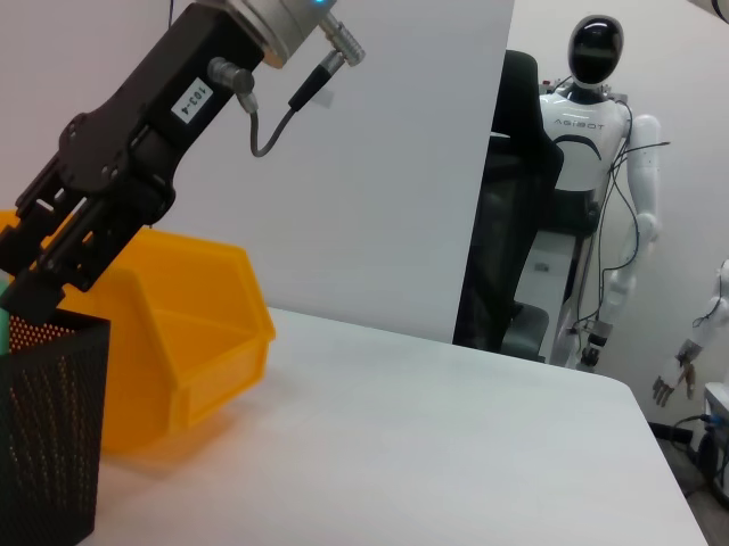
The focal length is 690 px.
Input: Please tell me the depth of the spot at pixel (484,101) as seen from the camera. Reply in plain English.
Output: That's 30.7in.
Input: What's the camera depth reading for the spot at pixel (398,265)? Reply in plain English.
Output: Depth: 32.5in.
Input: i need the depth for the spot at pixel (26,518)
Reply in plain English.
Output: I'd estimate 11.7in.
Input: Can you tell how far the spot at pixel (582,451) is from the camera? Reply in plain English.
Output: That's 21.7in.
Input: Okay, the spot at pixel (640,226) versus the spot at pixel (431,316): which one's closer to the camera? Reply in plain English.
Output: It looks like the spot at pixel (431,316) is nearer.
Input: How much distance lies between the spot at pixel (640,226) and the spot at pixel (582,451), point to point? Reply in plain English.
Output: ~71.0in
